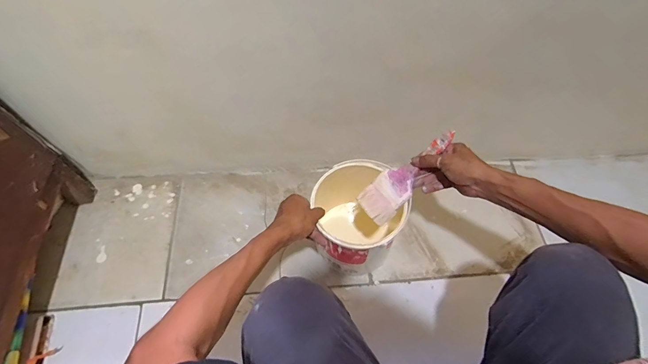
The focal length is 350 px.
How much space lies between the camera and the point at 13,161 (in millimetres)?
608

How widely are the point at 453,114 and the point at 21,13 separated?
29.42 inches

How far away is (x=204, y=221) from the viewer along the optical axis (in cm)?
81.1

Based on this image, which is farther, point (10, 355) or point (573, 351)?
point (10, 355)

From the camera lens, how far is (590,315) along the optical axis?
383 mm

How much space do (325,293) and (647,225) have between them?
1.249ft

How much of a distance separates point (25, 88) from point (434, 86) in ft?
2.46

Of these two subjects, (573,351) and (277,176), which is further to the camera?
(277,176)

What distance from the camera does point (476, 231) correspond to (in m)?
0.79

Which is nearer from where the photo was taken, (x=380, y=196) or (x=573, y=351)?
(x=573, y=351)

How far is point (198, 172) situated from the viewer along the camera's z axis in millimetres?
864

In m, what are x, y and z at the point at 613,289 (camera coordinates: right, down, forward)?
(0.323, 0.120, 0.386)

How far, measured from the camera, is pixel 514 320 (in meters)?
0.42

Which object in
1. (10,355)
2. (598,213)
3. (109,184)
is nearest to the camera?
(598,213)

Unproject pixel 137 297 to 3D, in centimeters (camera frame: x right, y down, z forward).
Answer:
(-38.9, 24.0, 72.4)

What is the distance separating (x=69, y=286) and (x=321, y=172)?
0.60m

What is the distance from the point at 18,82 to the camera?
2.024ft

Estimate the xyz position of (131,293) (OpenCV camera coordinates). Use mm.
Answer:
(-403, 234, 728)

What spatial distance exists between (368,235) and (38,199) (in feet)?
2.16

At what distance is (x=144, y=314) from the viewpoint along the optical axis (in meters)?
0.70

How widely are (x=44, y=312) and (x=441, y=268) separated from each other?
0.82 metres

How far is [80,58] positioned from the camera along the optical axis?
57.2 centimetres

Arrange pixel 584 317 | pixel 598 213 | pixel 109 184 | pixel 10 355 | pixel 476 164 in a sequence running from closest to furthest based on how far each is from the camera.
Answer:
pixel 584 317 < pixel 598 213 < pixel 476 164 < pixel 10 355 < pixel 109 184
